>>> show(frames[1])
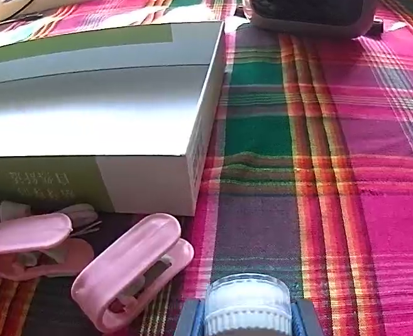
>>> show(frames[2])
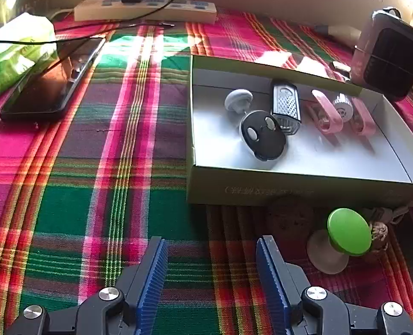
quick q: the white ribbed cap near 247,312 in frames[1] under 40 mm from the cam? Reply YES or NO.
NO
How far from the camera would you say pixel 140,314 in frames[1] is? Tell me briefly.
Its depth is about 137 mm.
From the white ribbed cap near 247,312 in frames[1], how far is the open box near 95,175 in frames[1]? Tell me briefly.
91 mm or so.
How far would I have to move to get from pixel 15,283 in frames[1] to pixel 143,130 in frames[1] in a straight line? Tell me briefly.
roughly 112 mm
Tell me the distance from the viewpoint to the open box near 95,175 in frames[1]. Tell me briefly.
Looks like 161 mm.
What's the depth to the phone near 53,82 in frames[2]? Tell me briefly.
It's 228 mm away.
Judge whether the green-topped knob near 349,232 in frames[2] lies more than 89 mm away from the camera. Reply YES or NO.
YES
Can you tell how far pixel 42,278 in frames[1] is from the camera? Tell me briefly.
Depth: 153 mm.
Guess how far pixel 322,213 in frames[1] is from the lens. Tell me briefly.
About 166 mm from the camera.
